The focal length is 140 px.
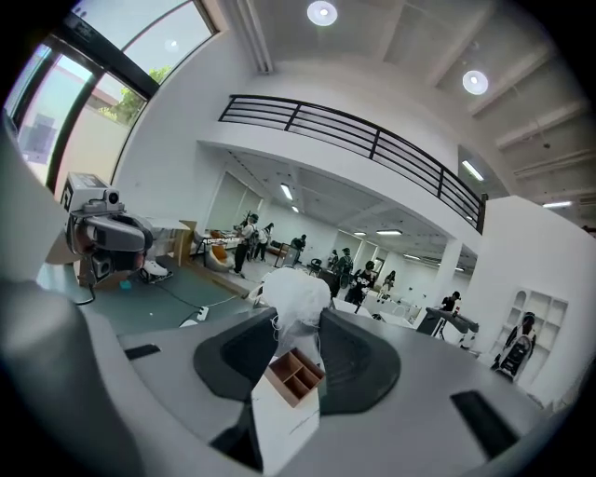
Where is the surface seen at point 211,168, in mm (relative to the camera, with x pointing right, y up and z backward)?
(-2077, 1689, -2769)

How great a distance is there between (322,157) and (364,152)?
0.81 metres

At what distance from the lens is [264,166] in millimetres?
3262

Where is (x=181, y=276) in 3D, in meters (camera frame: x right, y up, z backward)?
(-1.956, -0.596, -1.860)

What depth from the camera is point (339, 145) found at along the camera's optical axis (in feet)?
6.77

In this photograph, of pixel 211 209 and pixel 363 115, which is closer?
pixel 363 115

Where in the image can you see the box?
[296, 376]

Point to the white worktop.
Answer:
(287,428)

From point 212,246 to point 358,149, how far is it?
4.01 meters

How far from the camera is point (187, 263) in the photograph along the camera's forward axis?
2.70 meters

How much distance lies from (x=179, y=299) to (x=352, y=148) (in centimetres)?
343.2

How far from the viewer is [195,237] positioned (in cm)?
296.1

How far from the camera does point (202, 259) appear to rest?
10.731 feet

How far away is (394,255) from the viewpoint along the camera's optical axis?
5.65 meters

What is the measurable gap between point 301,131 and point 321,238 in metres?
3.99

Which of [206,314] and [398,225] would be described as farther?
[398,225]

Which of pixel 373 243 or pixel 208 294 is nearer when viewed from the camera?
pixel 208 294

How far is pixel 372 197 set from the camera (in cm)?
265.7

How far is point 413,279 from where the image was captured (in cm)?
571.6
